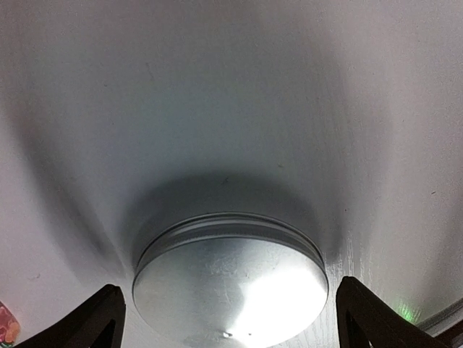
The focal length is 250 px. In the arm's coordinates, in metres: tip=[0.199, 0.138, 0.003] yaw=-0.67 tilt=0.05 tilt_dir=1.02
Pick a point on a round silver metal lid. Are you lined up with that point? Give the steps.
Round silver metal lid: pixel (230, 280)
Spot straight below the gripper: (224, 301)
Error right in the image ≈ 0.002 m
Error up in the image ≈ 0.015 m
Image right, in the arm's axes = (cos(yaw), sin(yaw)) = (cos(-0.67), sin(-0.67)) = (0.784, -0.621)
Image up, in the arm's axes = (-sin(yaw), cos(yaw)) = (0.621, 0.784)
Move = error right × image right + error up × image up = 0.002 × (0.784, -0.621) + 0.015 × (0.621, 0.784) = (0.011, 0.011) m
New position = tip + move = (0.199, 0.138) + (0.011, 0.011) = (0.210, 0.149) m
Distance to move = √(0.011² + 0.011²) = 0.016 m
Lined up (within 0.02 m)? 0.016 < 0.02, so yes
